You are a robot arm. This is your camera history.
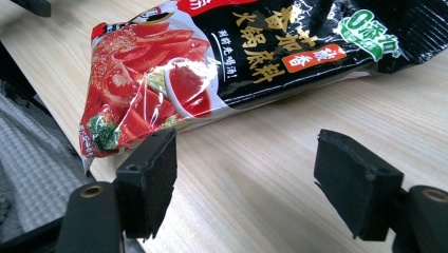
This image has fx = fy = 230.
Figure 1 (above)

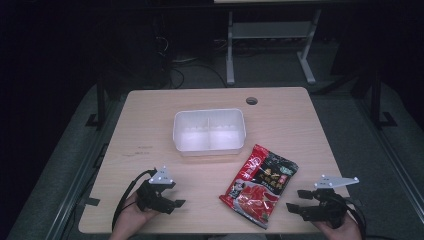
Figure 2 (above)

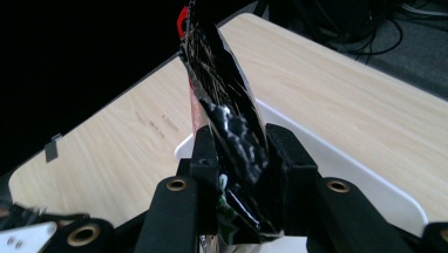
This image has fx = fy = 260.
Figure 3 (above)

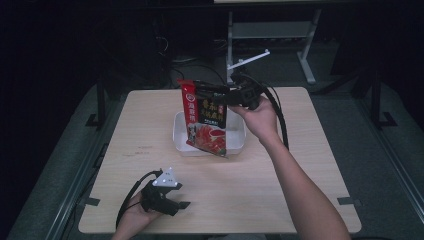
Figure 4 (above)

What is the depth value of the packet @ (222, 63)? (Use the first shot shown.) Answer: 6 inches.
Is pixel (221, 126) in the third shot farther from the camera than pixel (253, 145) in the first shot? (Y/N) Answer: N.
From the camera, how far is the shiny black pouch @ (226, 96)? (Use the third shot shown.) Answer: 3 inches.
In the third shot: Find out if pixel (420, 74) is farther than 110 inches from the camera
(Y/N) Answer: N.
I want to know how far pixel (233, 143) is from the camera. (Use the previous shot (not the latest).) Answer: 3 inches.
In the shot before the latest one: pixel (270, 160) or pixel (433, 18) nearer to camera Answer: Pixel (270, 160).
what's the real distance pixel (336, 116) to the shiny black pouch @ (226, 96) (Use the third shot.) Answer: 14 inches.
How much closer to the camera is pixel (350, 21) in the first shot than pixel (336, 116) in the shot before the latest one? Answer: 10 inches.
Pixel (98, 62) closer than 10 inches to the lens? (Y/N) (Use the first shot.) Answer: Y.
